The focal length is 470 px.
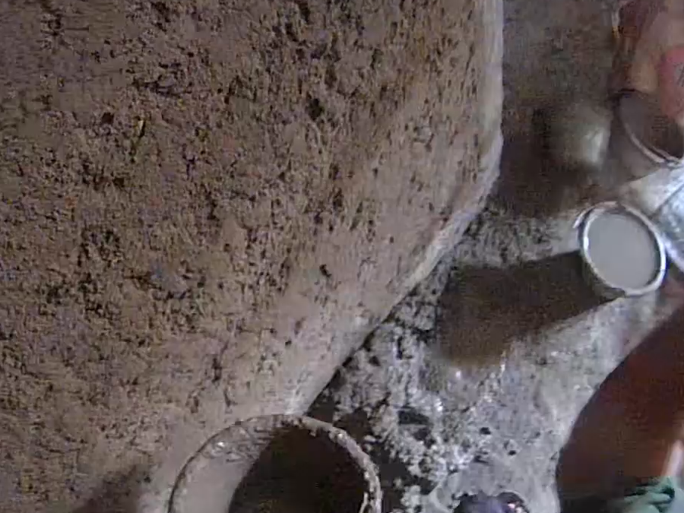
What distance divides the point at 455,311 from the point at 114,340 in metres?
0.978

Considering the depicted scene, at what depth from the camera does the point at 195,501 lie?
511 mm

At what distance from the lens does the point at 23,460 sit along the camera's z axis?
1.426 feet

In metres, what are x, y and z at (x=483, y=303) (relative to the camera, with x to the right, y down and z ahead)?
(0.397, 0.117, 1.264)

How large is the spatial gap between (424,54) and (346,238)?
0.329m

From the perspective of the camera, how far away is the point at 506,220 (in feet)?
4.375

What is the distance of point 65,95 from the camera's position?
0.945 feet

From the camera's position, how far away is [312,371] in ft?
3.380

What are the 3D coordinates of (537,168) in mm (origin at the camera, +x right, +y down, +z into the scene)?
(597, -281, 1322)

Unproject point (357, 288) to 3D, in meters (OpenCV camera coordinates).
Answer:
(0.031, 0.062, 0.938)

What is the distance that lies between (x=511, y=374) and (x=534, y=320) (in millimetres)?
167

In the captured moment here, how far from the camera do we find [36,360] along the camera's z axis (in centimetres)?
38.4

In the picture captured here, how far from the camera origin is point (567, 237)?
4.174 feet

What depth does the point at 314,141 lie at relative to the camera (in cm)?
56.8

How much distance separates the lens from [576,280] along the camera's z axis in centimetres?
125.1

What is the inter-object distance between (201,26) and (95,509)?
2.462 feet

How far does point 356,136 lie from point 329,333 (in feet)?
1.537
